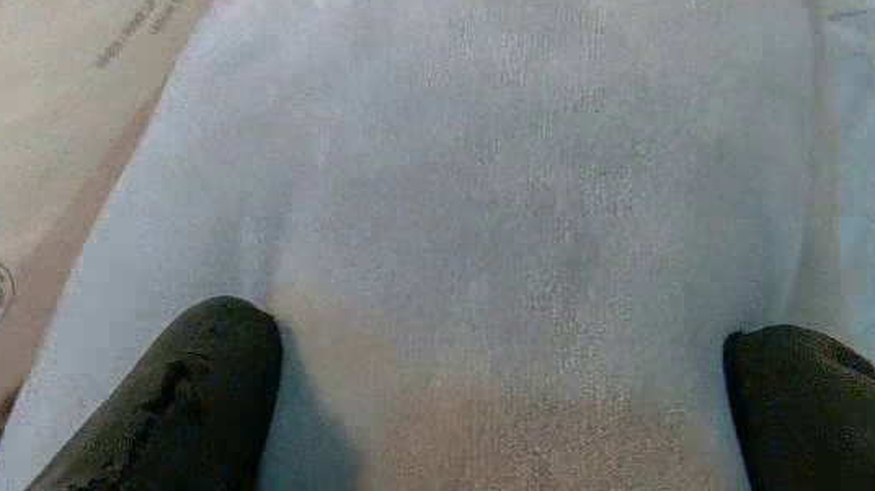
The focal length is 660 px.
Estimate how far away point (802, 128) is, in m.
0.108
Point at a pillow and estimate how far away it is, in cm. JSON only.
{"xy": [498, 147], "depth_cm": 10.0}
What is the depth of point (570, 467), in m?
0.077
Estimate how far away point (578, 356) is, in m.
0.084
